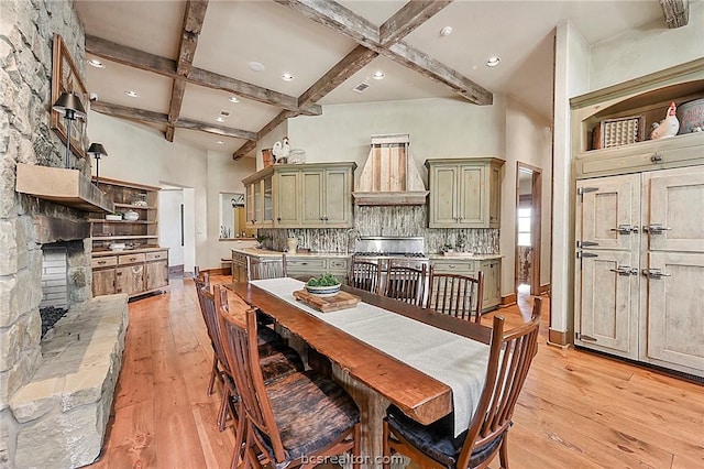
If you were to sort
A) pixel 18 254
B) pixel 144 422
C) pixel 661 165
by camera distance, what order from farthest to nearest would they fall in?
pixel 661 165, pixel 144 422, pixel 18 254

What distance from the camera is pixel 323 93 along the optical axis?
4.36 m

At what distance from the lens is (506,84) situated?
441 cm

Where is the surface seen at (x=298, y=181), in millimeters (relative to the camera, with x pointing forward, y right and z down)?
(4969, -870, -870)

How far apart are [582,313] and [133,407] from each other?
394 cm

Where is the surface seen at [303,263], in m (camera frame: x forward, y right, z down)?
(4.65, -0.75, 0.44)

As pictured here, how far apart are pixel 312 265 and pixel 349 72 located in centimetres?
269

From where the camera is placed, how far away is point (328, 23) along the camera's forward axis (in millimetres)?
2867

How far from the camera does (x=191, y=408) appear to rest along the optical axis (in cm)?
213

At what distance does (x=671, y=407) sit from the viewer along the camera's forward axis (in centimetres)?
210

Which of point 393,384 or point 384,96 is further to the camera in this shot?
point 384,96

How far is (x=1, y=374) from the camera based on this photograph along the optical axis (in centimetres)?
144

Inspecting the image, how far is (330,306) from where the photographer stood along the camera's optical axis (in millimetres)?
1837

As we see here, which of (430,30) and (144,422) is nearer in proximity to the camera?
(144,422)

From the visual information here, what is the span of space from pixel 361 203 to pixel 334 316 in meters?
3.23

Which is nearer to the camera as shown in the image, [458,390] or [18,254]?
[458,390]

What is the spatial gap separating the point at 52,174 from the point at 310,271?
324 centimetres

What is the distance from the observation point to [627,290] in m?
2.72

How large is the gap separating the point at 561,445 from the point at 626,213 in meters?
2.11

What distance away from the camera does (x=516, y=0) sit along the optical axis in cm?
282

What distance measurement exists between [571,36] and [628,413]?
345 cm

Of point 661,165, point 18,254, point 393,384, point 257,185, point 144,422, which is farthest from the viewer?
point 257,185

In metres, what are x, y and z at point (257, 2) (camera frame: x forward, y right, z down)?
(2.84, -0.88, -2.16)
